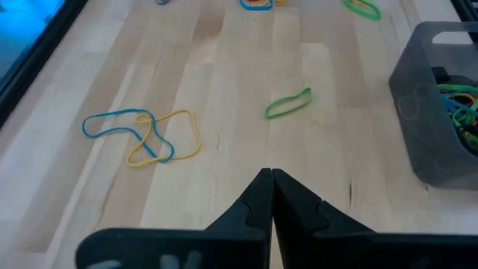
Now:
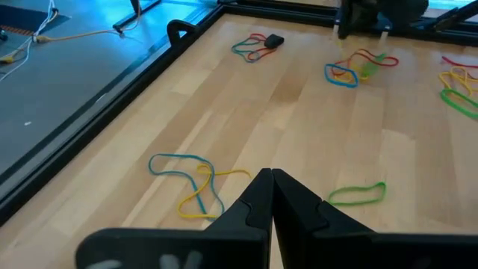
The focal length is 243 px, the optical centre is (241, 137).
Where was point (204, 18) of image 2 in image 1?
out of view
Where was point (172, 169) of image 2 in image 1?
[110, 127]
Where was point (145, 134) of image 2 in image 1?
[68, 102]
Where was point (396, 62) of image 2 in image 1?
out of view
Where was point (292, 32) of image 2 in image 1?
out of view
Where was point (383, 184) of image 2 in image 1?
[309, 89]
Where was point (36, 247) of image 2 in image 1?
out of view
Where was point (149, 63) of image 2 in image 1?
[44, 26]
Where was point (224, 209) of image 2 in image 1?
[173, 148]
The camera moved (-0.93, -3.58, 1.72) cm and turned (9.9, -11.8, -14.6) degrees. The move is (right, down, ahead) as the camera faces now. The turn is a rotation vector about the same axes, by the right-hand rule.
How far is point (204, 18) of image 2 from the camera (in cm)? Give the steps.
Match in image 1: out of view, so can't triangulate
Depth by eye ≈ 62.9 cm
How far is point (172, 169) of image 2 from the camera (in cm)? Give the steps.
Match in image 1: (110, 127)
Lens distortion: small
Corrected for the turn = (110, 127) rotated by (-9.9, 11.8, 14.6) degrees = (170, 144)
Shift in y = 144 - 169 = -25 px
Pixels from centre = 144 - 137 = 7 px
Depth = (focal length × move down - pixels from centre × move ahead) / shift = (243 × (-3.58) - 7 × 1.72) / (-25) = (-869.94 - 12.04) / (-25) = -881.98 / (-25) = 35.3 cm
